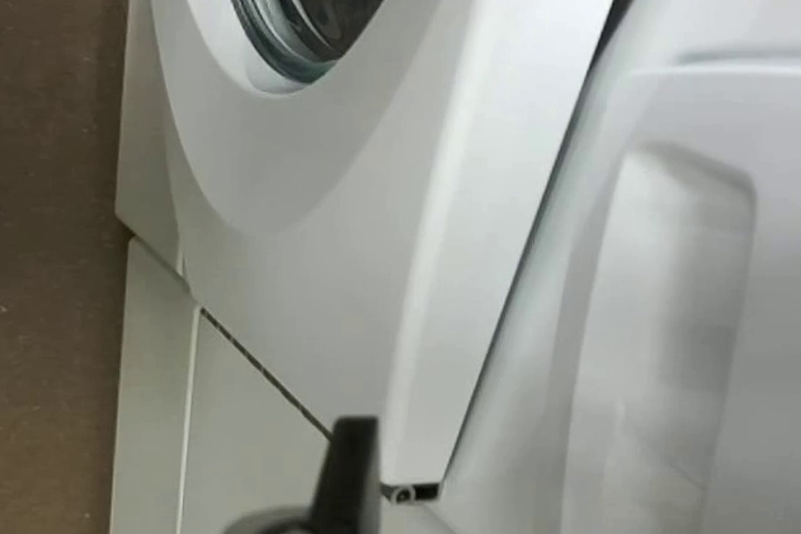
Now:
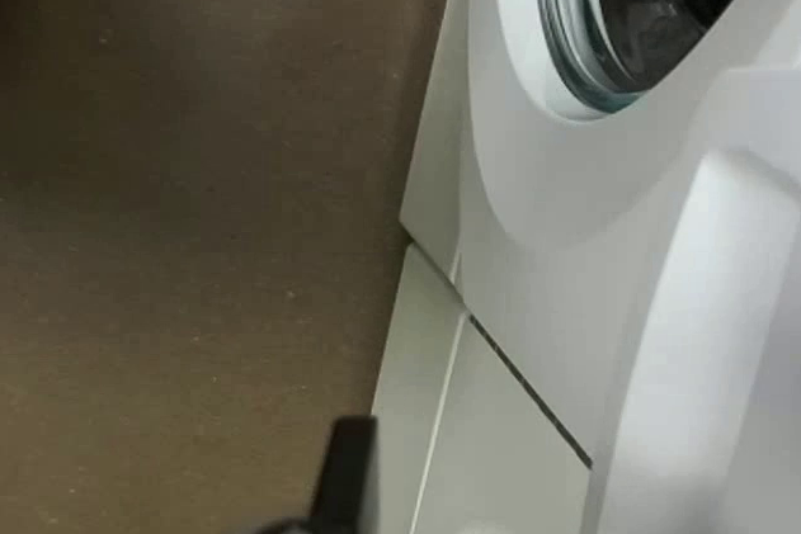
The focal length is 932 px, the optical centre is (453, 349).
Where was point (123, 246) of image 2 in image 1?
out of view
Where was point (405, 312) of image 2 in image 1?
[137, 312]
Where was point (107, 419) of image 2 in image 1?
out of view
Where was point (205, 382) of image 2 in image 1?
out of view
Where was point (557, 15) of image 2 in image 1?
out of view
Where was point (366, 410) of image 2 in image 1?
[111, 421]
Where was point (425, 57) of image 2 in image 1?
[117, 37]
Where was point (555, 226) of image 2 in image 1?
[271, 207]
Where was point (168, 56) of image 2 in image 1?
out of view
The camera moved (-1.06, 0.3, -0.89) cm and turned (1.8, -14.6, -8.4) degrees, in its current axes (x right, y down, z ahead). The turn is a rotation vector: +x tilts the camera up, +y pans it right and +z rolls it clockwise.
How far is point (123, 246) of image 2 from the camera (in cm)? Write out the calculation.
In image 1: out of view, so can't triangulate
Depth ≈ 76.5 cm
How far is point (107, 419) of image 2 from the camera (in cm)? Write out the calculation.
In image 1: out of view, so can't triangulate
Depth ≈ 80.7 cm
